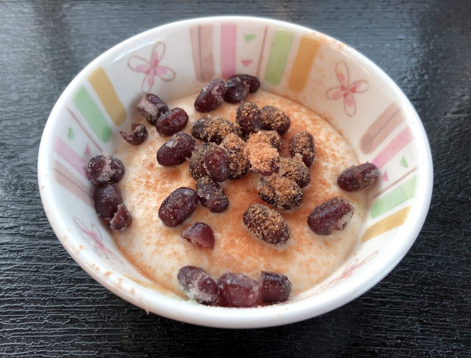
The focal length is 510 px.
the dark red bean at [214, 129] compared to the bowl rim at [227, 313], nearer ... the bowl rim
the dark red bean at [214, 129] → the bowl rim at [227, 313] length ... 60 millimeters
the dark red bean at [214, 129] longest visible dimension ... 15 millimeters
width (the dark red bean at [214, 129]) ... 8 millimeters
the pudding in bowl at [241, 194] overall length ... 73 millimeters
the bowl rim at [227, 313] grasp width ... 89 millimeters
